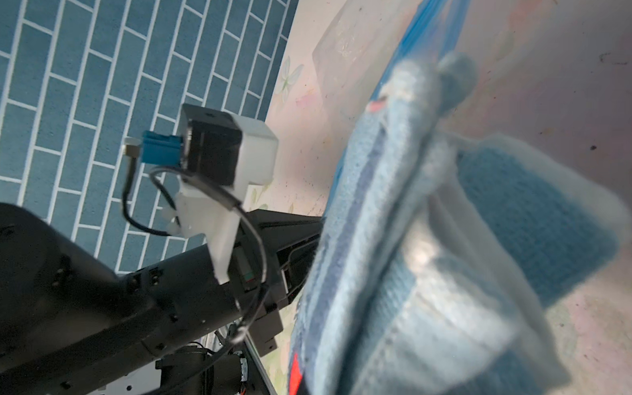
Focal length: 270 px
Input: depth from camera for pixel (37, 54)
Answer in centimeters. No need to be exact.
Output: It's 50 centimeters away.
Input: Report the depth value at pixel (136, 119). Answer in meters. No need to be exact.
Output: The camera is 0.59 meters from pixel (136, 119).
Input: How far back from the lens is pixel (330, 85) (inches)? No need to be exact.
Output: 19 inches or so.
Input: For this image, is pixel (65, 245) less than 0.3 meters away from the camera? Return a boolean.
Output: true
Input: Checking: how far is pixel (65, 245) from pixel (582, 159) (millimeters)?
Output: 310 millimeters or so.
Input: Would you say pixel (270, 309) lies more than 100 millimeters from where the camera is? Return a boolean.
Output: true
